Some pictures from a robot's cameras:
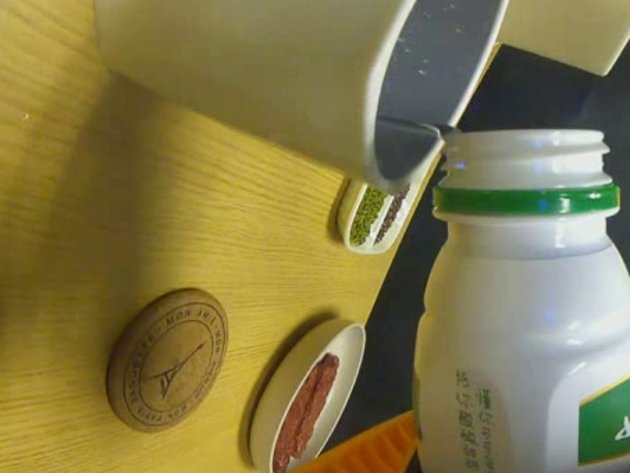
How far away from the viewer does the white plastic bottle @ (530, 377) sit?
75 mm.
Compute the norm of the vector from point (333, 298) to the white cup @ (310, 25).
478 mm.
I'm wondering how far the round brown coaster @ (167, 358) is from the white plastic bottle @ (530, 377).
224 mm.
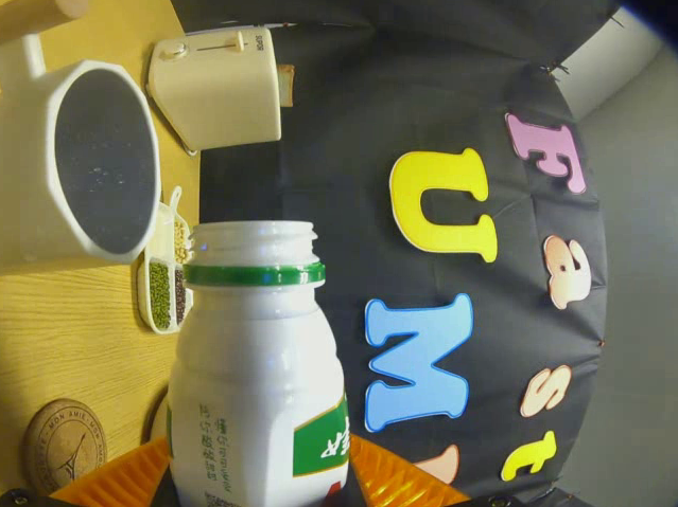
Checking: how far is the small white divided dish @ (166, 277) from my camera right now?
398 mm.
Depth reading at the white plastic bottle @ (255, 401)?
76 mm.
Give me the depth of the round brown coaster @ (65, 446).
143 mm.
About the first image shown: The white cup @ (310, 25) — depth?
87 mm.
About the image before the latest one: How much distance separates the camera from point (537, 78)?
686 mm.
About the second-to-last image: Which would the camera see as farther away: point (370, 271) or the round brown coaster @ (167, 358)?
Point (370, 271).
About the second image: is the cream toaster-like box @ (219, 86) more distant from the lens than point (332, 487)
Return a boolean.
True
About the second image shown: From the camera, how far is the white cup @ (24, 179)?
59 mm.
